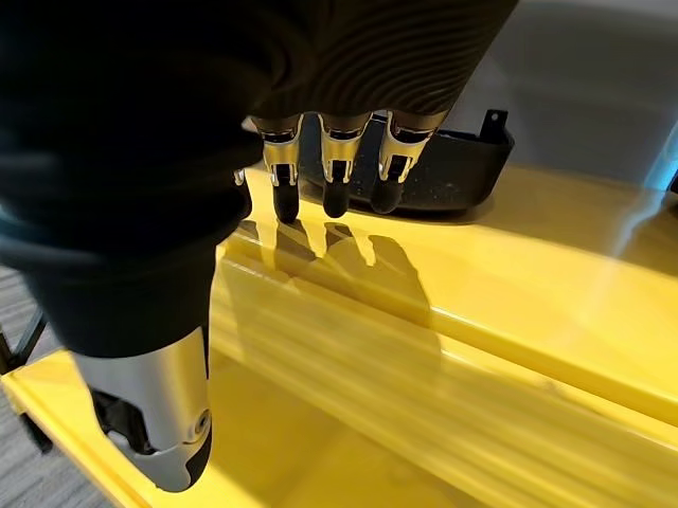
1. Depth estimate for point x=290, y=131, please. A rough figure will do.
14 cm
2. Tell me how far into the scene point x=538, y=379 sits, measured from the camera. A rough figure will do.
10 cm
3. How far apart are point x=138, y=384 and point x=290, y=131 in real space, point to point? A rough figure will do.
11 cm
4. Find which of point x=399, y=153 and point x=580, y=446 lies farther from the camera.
point x=399, y=153
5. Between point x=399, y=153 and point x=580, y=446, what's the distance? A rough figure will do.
12 cm
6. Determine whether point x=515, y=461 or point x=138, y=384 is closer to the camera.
point x=138, y=384
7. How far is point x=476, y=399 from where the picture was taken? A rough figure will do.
11 cm
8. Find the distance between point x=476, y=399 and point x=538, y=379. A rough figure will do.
2 cm
